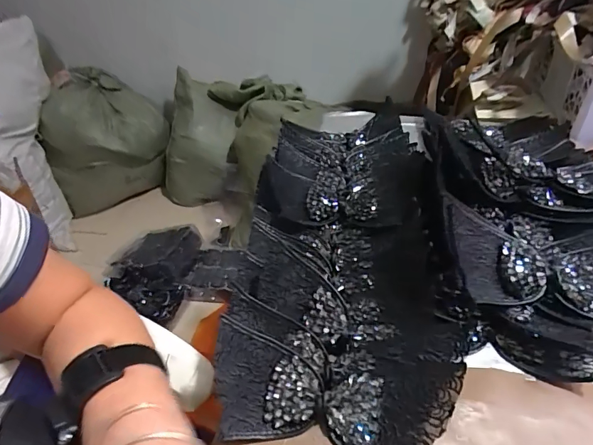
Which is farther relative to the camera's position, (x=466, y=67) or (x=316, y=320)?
(x=466, y=67)

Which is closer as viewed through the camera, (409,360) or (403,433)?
(403,433)

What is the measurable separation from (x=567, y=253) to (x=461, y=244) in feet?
0.35

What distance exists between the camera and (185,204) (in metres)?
1.76

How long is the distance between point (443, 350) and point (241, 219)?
132.1 centimetres

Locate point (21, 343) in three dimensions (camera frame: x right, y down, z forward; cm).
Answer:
(-20.5, 9.0, 30.7)

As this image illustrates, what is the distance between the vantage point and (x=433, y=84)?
1.00 metres

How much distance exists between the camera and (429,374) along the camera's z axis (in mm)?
336

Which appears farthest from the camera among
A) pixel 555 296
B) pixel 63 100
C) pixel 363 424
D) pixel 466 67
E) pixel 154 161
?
pixel 154 161

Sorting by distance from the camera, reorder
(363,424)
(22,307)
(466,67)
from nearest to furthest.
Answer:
(22,307) → (363,424) → (466,67)

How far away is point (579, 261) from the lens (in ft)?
1.32

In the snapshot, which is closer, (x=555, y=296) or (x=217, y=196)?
(x=555, y=296)

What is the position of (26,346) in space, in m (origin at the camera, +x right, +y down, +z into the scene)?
(-0.202, 0.093, 0.308)

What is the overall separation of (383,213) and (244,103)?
114.3 cm

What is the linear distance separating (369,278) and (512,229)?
16.2 cm

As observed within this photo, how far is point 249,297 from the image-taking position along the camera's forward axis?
0.40 meters

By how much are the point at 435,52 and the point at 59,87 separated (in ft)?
4.34

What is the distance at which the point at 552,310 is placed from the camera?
0.39 m

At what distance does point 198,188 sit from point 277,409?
1.44 m

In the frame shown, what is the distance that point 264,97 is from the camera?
4.859 ft

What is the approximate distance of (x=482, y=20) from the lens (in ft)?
2.97

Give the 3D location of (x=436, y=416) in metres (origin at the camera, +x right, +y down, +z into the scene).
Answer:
(0.107, 0.149, 0.316)

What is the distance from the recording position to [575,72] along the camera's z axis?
0.67 metres
